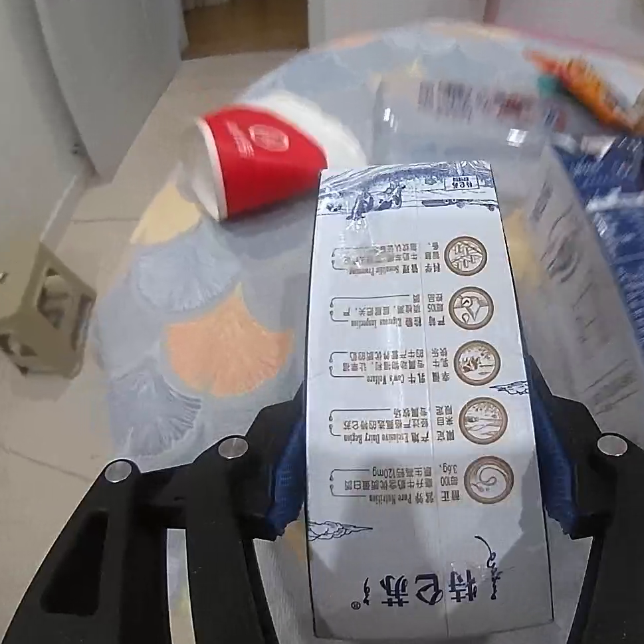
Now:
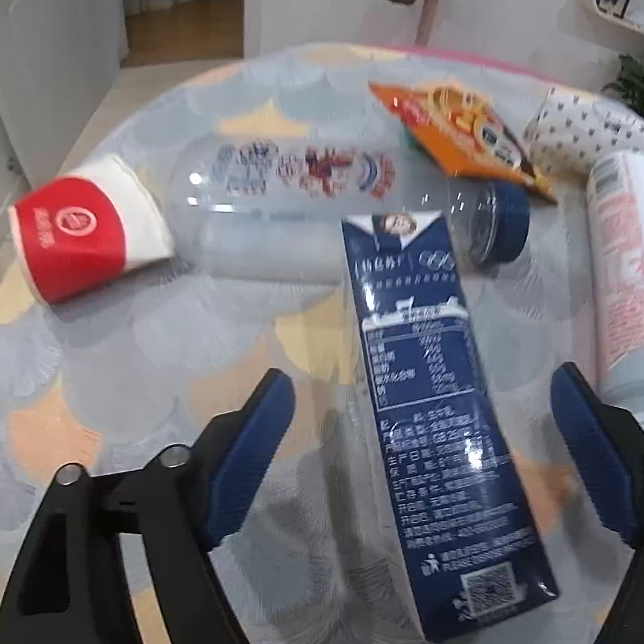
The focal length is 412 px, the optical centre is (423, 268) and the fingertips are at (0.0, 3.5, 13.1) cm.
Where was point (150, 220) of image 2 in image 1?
[344, 142]
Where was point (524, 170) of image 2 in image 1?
[639, 131]
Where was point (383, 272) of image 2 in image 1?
[593, 175]
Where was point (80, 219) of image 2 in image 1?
[272, 138]
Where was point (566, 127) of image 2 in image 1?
out of view
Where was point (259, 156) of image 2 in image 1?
[456, 93]
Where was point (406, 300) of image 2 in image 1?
[616, 187]
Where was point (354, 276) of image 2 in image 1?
[574, 177]
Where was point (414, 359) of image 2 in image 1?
[629, 231]
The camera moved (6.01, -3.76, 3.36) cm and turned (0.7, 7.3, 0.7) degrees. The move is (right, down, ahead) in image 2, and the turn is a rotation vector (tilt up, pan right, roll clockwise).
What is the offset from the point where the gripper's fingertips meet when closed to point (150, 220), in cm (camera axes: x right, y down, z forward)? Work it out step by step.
In image 1: (344, 142)
Lens distortion: too large to triangulate
Estimated depth ≈ 15.3 cm
Right of the camera ≈ -12.2 cm
Down from the camera ≈ -2.1 cm
From the fingertips = (right, down, depth) - fingertips = (-12.2, -2.1, 15.3) - (0.0, 3.5, 13.1) = (-12.2, -5.6, 2.2) cm
Would the fingertips close on that exact spot? no
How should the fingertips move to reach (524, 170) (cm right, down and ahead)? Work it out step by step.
In image 1: (639, 131)
Lens distortion: too large to triangulate
Estimated depth ≈ 22.9 cm
Right of the camera ≈ 5.9 cm
Down from the camera ≈ -5.7 cm
From the fingertips = (right, down, depth) - fingertips = (5.9, -5.7, 22.9) - (0.0, 3.5, 13.1) = (5.9, -9.2, 9.8) cm
Would the fingertips close on that exact spot? no
